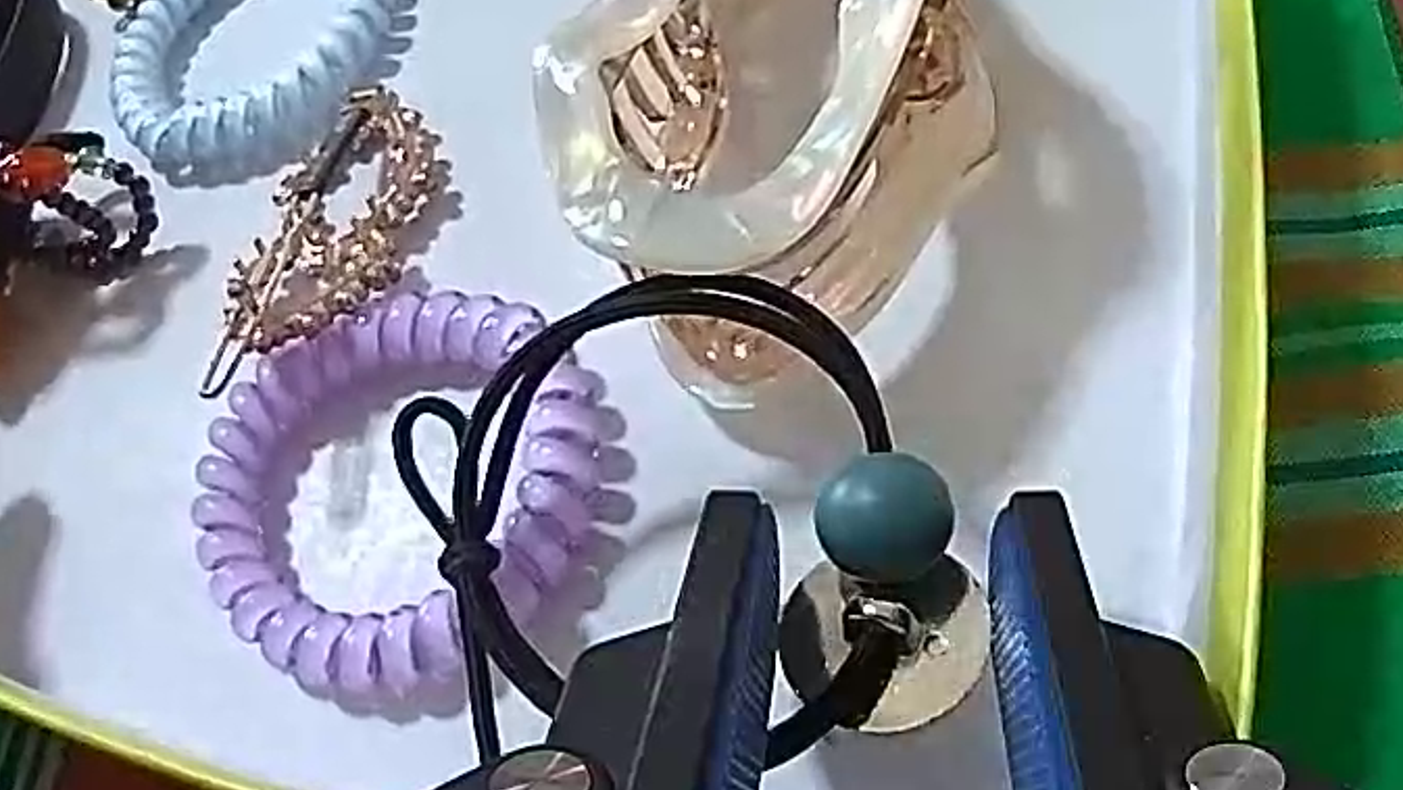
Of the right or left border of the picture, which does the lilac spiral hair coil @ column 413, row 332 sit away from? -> right
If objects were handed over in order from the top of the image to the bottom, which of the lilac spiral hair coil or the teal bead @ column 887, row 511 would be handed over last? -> the teal bead
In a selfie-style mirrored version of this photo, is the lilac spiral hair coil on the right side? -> yes
